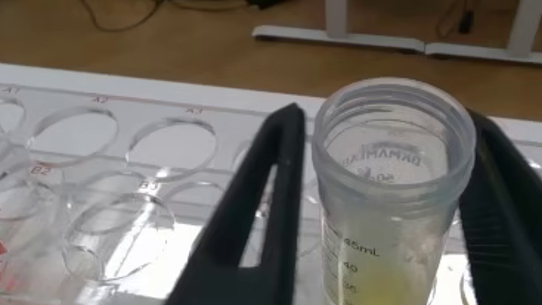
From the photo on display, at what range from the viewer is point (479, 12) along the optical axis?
67.83 inches

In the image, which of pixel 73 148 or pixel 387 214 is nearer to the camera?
pixel 387 214

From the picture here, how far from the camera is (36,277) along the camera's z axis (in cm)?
21.2

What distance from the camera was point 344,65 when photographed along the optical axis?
1.539m

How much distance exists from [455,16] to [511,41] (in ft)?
1.133

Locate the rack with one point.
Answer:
[93,190]

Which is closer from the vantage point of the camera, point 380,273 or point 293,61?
point 380,273

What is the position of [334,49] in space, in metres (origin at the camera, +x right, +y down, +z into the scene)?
(0.219, -0.350, 1.608)

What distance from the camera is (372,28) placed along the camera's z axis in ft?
5.591

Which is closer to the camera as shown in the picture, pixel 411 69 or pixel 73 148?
pixel 73 148

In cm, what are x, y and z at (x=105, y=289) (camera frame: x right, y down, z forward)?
(-6.7, 5.6, 20.9)

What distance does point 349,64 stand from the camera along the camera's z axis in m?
1.544

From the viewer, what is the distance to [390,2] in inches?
72.08

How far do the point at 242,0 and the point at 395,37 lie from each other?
0.648 metres

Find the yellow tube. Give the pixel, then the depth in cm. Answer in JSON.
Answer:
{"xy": [389, 212], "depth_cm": 8.8}

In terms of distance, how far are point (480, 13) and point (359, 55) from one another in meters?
0.552

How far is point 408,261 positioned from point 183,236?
5.22 inches

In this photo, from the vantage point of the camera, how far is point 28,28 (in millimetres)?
1859

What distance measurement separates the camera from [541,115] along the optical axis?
129.0cm
